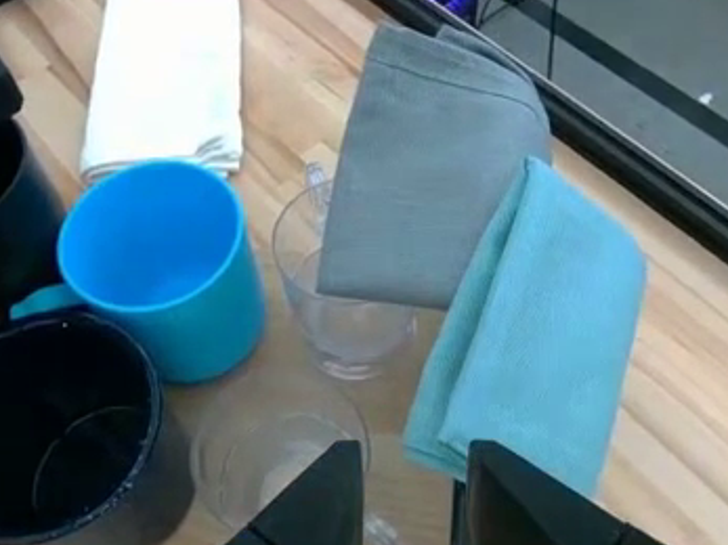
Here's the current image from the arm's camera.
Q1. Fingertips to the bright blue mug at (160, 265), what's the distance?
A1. ~299 mm.

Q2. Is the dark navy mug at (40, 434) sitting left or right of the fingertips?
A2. Left.

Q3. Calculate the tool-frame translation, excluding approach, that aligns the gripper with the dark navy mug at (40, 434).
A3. Left 177 mm and down 111 mm.

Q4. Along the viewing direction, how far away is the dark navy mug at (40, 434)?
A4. ~355 mm.

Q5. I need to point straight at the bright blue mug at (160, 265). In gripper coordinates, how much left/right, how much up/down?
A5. Left 120 mm and down 33 mm.

